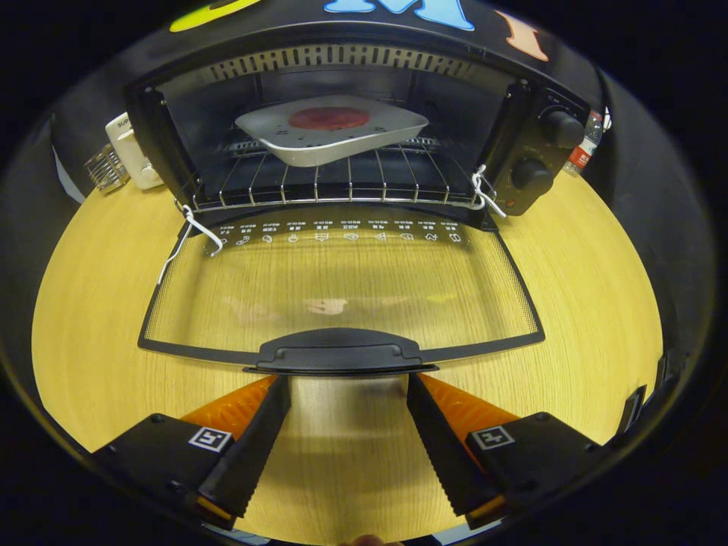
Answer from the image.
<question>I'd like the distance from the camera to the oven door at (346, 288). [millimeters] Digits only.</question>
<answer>183</answer>
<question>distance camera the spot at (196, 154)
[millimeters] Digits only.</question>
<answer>153</answer>
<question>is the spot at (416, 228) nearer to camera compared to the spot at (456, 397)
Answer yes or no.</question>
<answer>no</answer>
